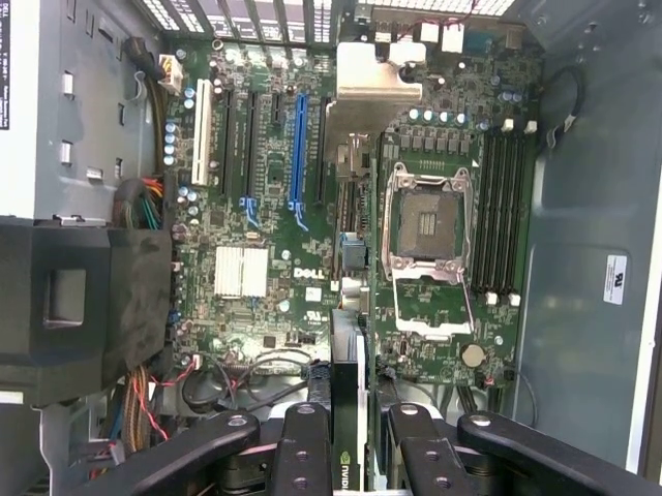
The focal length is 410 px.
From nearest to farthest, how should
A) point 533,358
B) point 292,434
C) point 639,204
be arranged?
point 292,434, point 639,204, point 533,358

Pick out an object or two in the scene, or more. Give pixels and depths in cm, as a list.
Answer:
- motherboard (259, 319): 35.8 cm
- black shroud (84, 311): 22.8 cm
- open CPU socket (429, 221): 35.5 cm
- gpu (348, 383): 13.3 cm

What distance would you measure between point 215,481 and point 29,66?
22.2 cm

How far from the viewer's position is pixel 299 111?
1.123 feet

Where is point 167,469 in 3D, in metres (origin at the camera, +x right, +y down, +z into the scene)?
(-0.032, 0.042, 0.078)

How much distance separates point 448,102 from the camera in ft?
1.153

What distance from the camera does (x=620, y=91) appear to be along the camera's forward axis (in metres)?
0.258

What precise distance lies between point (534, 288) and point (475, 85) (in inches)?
7.21

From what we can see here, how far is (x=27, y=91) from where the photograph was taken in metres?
0.203

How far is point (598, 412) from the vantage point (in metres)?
0.250

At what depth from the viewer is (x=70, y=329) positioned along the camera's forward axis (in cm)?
22.4

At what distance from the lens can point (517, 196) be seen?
0.355 m

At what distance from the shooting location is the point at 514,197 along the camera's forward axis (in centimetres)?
35.5

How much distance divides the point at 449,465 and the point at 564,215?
0.960 ft

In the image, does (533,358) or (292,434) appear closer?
(292,434)

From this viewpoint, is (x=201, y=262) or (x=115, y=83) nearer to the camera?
(x=115, y=83)

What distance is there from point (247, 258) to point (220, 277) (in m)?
0.028

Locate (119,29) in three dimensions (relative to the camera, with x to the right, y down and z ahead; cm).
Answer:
(-14.5, -15.4, 27.7)
